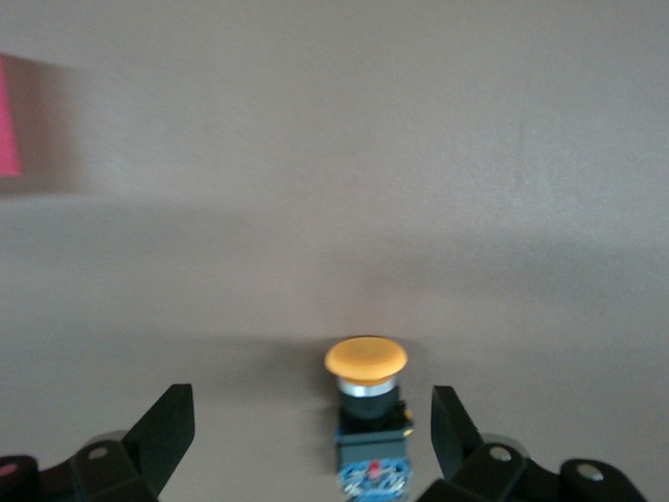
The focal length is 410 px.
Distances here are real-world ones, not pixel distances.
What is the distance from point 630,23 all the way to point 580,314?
14.7 centimetres

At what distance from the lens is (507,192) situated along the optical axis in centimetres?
20.6

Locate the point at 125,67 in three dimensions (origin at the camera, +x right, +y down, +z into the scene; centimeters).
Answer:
(-10.1, -9.0, 19.1)

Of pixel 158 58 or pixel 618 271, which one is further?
pixel 618 271

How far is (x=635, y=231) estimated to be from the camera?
0.211 meters

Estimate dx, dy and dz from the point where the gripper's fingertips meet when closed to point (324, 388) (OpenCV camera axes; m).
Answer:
(0.003, 0.009, 0.054)

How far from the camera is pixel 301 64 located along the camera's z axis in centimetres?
19.5

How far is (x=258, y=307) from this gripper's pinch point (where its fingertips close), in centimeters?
6.6

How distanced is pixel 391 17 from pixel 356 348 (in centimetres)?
16.2

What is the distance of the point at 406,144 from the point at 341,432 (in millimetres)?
145

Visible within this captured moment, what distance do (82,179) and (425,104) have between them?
0.567ft

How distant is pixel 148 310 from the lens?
0.209 m

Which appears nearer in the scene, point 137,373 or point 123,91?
point 123,91

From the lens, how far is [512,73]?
199mm

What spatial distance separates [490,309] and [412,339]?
0.146 feet

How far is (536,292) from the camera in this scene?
21.3 cm

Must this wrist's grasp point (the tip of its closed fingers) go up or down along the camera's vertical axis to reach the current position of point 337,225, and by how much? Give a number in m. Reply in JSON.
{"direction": "up", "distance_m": 0.077}

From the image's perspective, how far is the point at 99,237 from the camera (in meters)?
0.202

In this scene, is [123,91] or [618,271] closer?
[123,91]

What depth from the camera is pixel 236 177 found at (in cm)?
20.1

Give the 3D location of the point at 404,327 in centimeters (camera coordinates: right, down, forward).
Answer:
(3.5, 3.8, 21.5)

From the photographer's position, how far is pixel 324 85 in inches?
7.74

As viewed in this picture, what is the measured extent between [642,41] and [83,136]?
27.7cm

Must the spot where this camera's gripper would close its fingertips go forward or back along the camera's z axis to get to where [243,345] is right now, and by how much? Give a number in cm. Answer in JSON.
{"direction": "forward", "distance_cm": 4.9}

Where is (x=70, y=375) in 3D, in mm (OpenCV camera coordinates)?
(-141, 64, 212)
